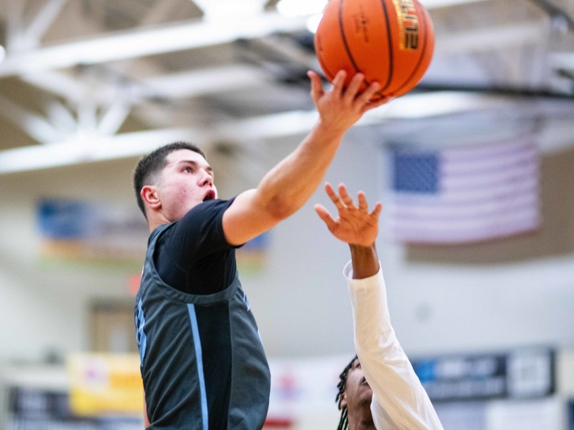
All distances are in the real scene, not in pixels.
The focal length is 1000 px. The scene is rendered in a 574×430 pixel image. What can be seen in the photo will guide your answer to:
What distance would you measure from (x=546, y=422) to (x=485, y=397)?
0.94 m

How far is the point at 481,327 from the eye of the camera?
17588 mm

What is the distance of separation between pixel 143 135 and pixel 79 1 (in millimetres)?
2661

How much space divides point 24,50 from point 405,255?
8.01 m

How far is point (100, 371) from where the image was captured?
16858 millimetres

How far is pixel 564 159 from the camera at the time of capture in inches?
665

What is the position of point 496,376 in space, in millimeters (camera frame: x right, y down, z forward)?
(3152, 2435, 15025)

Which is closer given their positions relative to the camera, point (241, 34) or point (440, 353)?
point (241, 34)

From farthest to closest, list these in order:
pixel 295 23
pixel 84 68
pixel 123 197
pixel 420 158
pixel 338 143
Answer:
pixel 123 197
pixel 420 158
pixel 84 68
pixel 295 23
pixel 338 143

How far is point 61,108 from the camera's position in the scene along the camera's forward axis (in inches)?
752

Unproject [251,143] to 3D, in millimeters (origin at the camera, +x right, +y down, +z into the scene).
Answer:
(-728, -1463, 20368)

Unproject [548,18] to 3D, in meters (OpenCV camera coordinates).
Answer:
(3.38, -2.54, 12.98)

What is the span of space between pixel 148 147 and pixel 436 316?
5971mm

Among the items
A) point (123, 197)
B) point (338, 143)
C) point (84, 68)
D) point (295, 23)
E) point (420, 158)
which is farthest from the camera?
point (123, 197)

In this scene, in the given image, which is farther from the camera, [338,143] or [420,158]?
[420,158]

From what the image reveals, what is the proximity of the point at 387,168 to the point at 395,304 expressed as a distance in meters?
2.57

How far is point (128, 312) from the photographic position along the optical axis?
70.1 ft

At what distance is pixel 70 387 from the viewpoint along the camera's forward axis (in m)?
17.9

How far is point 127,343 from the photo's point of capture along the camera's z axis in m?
21.1

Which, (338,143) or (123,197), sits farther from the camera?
(123,197)

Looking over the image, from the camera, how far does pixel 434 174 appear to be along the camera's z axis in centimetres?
1713

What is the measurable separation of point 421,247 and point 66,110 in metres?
7.71

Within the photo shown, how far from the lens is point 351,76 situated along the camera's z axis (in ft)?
10.1
